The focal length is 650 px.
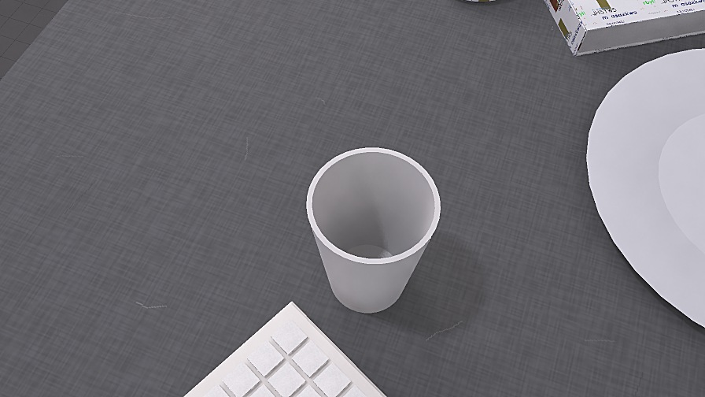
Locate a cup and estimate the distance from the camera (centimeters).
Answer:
(371,224), 42.5 centimeters

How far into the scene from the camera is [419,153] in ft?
1.60

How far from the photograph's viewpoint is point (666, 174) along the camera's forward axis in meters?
0.48

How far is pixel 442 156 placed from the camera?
0.49 m

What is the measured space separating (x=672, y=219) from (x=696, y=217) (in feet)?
0.06

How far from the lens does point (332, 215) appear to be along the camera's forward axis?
39.7cm

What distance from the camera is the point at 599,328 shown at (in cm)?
42.1

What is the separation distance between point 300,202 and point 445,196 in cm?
10.4

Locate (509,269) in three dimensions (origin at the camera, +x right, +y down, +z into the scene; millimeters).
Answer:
(106, 48, 441)

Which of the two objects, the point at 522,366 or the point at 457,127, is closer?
the point at 522,366

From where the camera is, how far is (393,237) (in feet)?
1.40

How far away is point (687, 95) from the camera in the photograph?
508 millimetres

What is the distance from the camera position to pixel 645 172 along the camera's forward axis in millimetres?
474

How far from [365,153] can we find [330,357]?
0.13 metres

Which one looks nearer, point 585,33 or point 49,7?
point 585,33

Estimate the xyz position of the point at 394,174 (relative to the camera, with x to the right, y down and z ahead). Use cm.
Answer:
(2.4, -1.4, 37.9)

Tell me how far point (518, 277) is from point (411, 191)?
11.3cm

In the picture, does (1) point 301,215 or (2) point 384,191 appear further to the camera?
(1) point 301,215
